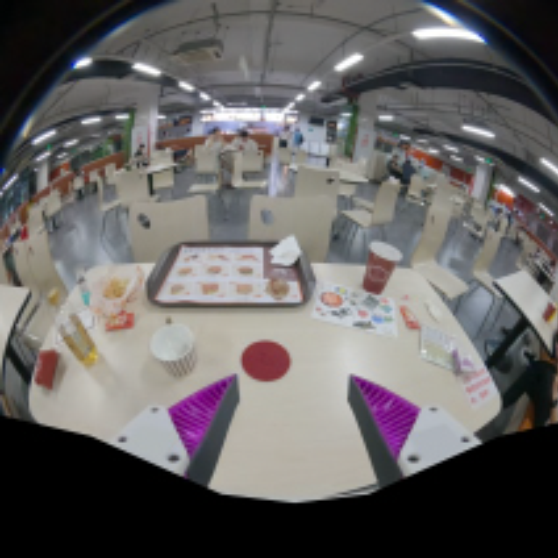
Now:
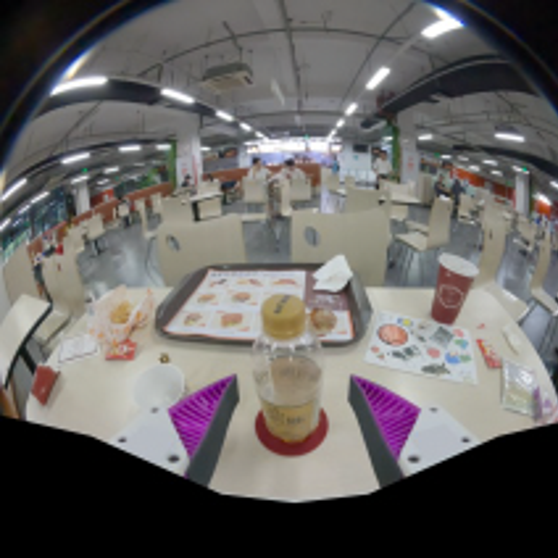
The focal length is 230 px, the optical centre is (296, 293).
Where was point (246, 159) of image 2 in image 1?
[199, 127]
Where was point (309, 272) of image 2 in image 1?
[266, 249]
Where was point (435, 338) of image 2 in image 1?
[364, 303]
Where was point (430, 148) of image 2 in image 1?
[389, 128]
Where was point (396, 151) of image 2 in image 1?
[352, 128]
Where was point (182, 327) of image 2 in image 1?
[170, 296]
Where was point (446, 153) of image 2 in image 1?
[405, 134]
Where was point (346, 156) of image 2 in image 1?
[300, 128]
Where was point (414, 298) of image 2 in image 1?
[349, 272]
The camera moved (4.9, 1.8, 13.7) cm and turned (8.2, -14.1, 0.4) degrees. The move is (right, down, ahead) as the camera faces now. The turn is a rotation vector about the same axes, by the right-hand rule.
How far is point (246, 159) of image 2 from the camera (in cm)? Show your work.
In image 1: (199, 127)
Lens distortion: too large to triangulate
Estimated depth ≈ 675.4 cm
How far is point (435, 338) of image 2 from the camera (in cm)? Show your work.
In image 1: (364, 303)
Lens distortion: too large to triangulate
Estimated depth ≈ 36.5 cm
